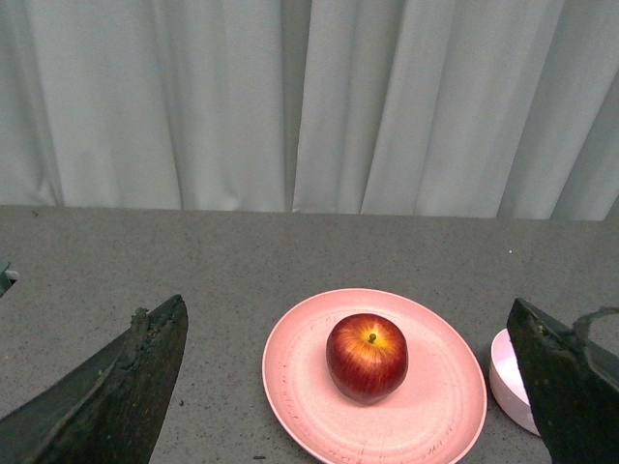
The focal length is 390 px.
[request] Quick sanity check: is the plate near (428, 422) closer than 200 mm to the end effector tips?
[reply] no
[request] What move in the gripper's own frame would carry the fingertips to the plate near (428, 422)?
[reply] 105 mm to the right; 271 mm down; 150 mm forward
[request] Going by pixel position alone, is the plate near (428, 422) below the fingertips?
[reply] yes
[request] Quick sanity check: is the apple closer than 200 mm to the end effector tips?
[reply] no
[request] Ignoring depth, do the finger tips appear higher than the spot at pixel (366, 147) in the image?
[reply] no
